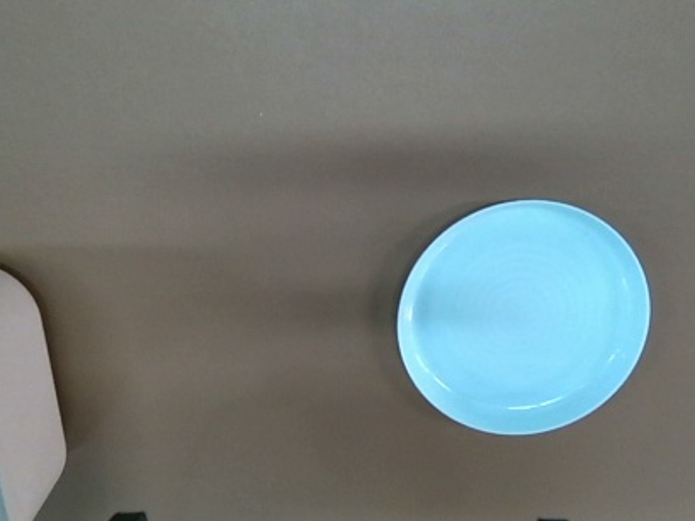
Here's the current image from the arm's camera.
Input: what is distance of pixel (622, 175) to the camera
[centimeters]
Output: I'd estimate 46 cm.
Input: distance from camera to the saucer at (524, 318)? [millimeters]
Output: Somewhere near 484 mm.
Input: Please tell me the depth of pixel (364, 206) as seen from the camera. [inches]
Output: Roughly 19 in.
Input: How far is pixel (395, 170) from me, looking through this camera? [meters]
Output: Roughly 0.46 m from the viewpoint.
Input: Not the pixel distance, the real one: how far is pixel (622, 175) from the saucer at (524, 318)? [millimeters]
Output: About 124 mm.
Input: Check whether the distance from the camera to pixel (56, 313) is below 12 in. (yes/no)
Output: no
